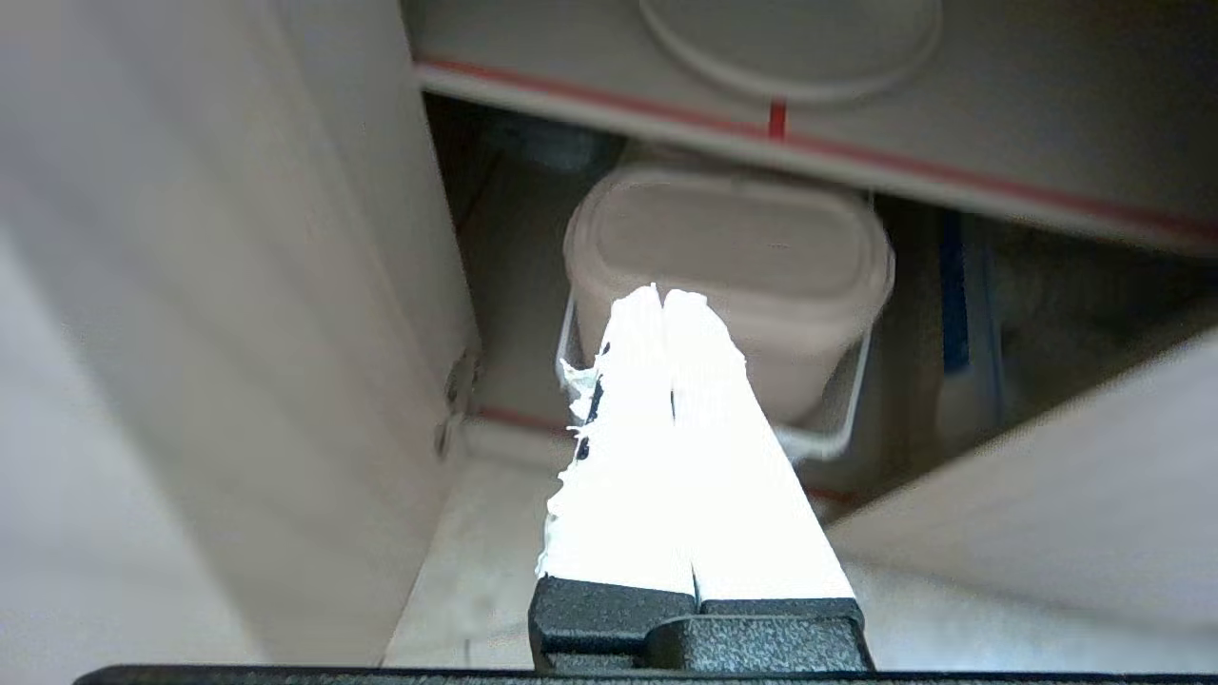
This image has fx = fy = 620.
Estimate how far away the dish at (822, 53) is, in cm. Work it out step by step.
True size ≈ 16.0 cm
Endpoints: (674, 53), (931, 53)
Apparent size = 931 - 674 = 257 px
Distance = focal length × true size / apparent size = 620 × 16.0 / 257 = 38.6 cm
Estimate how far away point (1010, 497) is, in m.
0.45
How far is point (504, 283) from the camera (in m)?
0.79
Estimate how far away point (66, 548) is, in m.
0.21
